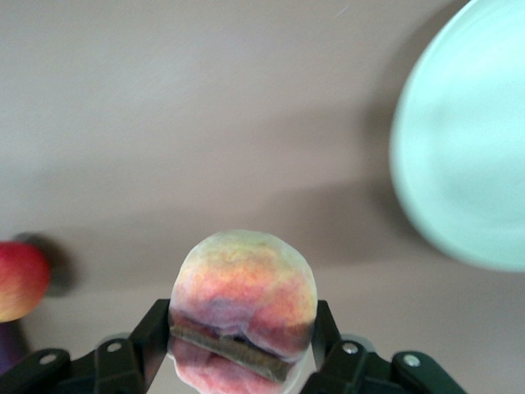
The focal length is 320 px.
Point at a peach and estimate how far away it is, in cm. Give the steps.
Position in the image: (244, 289)
Edges: (169, 310), (315, 314)
Apparent size = sqrt((315 - 169)**2 + (314 - 310)**2) = 146 px
Real size ~ 6.2 cm
Distance = focal length * real size / apparent size = 320 * 6.2 / 146 = 13.6 cm
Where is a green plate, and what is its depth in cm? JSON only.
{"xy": [458, 139], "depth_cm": 25.2}
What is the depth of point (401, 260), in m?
0.297
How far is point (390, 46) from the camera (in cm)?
24.1
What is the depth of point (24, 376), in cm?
9.7
